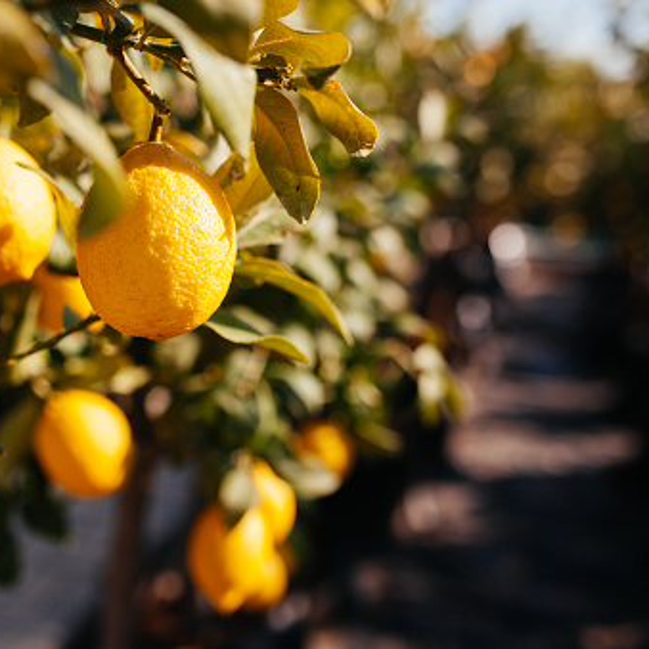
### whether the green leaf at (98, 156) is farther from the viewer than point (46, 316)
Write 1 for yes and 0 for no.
0

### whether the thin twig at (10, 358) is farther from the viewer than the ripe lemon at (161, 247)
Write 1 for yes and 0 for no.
1

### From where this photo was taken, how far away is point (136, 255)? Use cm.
Depth: 38.0 cm.

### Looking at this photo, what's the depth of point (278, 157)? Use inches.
16.3 in.

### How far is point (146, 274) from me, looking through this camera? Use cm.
It's about 38.2 cm away.

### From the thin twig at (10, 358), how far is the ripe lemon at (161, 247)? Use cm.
roughly 13.5 cm

